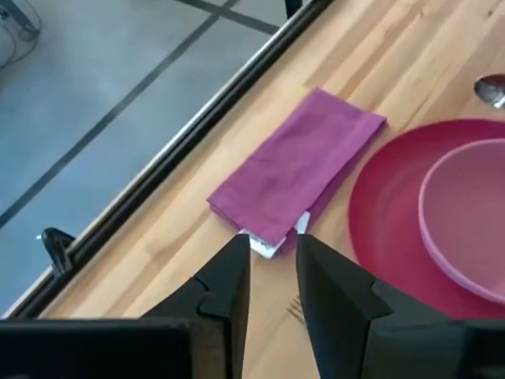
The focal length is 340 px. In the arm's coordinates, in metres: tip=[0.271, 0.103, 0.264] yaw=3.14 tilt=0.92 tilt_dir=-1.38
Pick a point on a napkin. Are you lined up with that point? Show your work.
Napkin: pixel (271, 198)
Where the gripper would land if it went straight down: (326, 350)
Gap right in the image ~ -0.046 m
Gap up in the image ~ 0.175 m
Image right, in the arm's axes = (cos(yaw), sin(yaw)) = (cos(3.14), sin(3.14)) = (-1.000, 0.002)
Image up, in the arm's axes = (-sin(yaw), cos(yaw)) = (-0.002, -1.000)
Move = gap right * image right + gap up * image up = -0.046 * (-1.000, 0.002) + 0.175 * (-0.002, -1.000) = (0.046, -0.175) m
New position = tip + move = (0.271, 0.103) + (0.046, -0.175) = (0.317, -0.072) m
Distance to move = sqrt(0.046**2 + (-0.175)**2) = 0.181 m
Lined up (within 0.02 m)? 0.181 >= 0.02, so no
